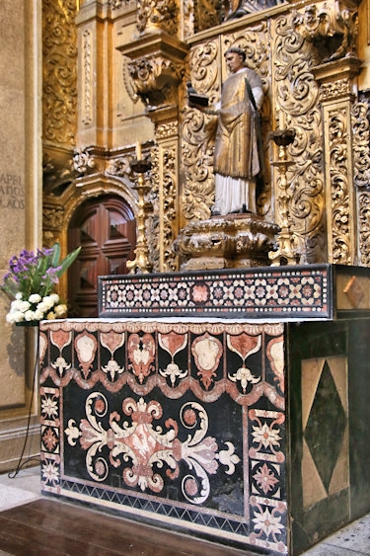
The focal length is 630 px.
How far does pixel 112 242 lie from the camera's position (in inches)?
228

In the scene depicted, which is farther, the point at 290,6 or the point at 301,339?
the point at 290,6

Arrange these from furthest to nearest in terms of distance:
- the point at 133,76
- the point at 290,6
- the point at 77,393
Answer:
the point at 133,76 > the point at 290,6 > the point at 77,393

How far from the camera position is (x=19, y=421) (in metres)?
4.79

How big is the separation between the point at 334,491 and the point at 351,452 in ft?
0.94

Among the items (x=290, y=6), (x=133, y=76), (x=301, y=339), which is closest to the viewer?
(x=301, y=339)

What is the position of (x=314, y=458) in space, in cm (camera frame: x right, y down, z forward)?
(60, 84, 289)

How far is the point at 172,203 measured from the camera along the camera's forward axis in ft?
16.8

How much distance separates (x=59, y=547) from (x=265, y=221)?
2.52 metres

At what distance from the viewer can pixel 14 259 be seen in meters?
4.71

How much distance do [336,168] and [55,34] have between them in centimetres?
325

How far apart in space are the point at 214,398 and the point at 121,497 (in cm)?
84

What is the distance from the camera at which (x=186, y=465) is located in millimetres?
3060

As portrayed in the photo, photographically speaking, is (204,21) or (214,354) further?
(204,21)

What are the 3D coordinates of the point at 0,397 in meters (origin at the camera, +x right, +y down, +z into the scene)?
(-1.38, 0.89, 4.69)

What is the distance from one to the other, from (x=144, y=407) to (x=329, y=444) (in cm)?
95

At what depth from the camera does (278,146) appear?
3894 millimetres

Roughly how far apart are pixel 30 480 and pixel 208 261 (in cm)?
193

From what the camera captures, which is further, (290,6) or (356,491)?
(290,6)

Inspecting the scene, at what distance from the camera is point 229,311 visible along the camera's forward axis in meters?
3.35

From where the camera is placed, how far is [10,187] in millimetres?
4957

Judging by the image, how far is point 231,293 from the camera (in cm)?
335

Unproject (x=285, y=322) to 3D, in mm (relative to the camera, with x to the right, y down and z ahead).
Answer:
(443, 195, 2750)
